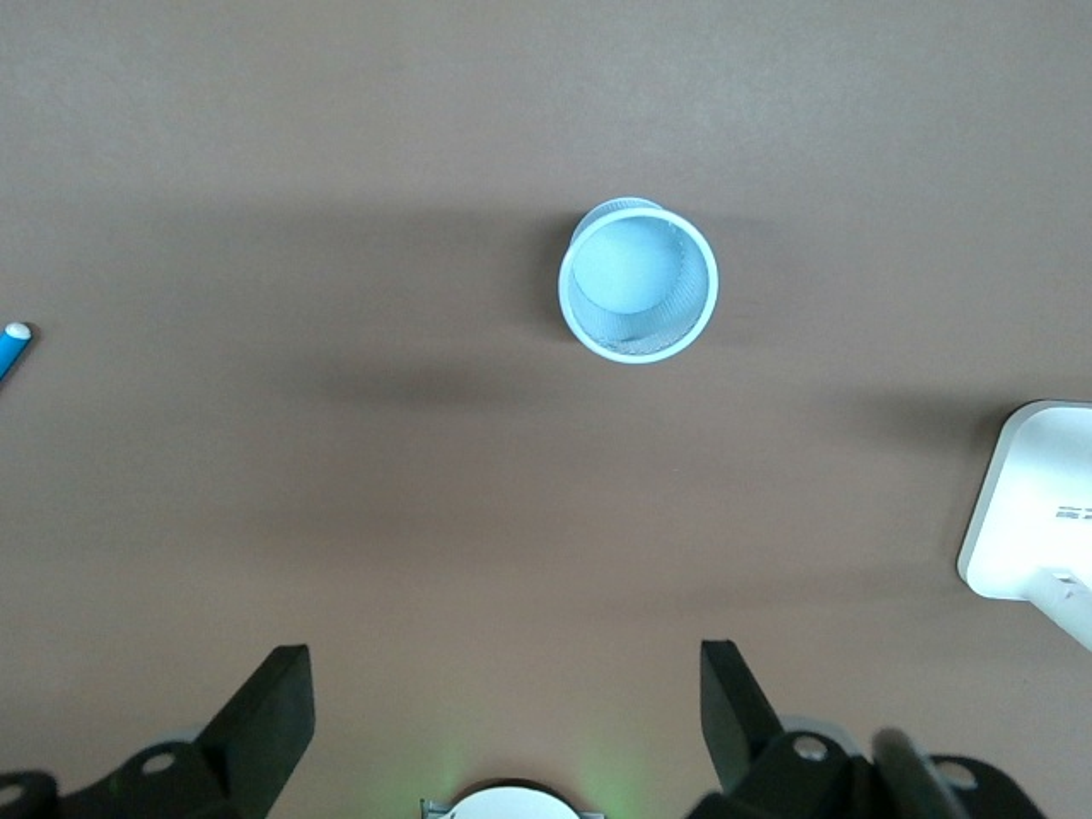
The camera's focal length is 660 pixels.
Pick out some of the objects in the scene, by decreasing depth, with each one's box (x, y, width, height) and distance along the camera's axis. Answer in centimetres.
white plastic device: [957, 401, 135, 249]; 51.2 cm
blue pen: [0, 322, 31, 58]; 48.6 cm
light blue mesh cup: [558, 198, 160, 165]; 46.6 cm

